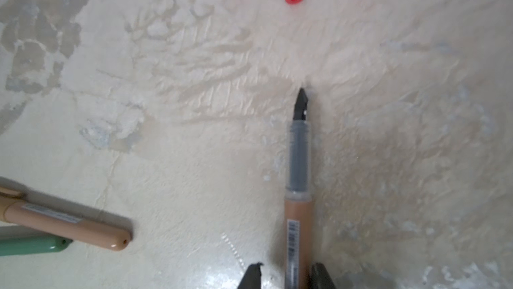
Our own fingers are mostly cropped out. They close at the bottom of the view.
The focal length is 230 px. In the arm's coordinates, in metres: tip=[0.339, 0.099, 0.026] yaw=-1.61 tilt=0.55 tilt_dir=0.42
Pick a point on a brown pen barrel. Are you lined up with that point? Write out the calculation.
Brown pen barrel: pixel (297, 208)
Going straight down, the gripper lands at: (283, 281)
Error right in the picture ≈ 0.007 m
Error up in the picture ≈ 0.028 m
Picture right, in the arm's axes = (cos(yaw), sin(yaw)) = (cos(-1.61), sin(-1.61)) = (-0.039, -0.999)
Picture up, in the arm's axes = (-sin(yaw), cos(yaw)) = (0.999, -0.039)
Move = error right × picture right + error up × picture up = 0.007 × (-0.039, -0.999) + 0.028 × (0.999, -0.039) = (0.028, -0.008) m
Target = tip + move = (0.339, 0.099) + (0.028, -0.008) = (0.367, 0.091) m
Length of the move = √(0.028² + (-0.008)²) = 0.029 m
Lined up (within 0.02 m)? 0.029 ≥ 0.02, so no
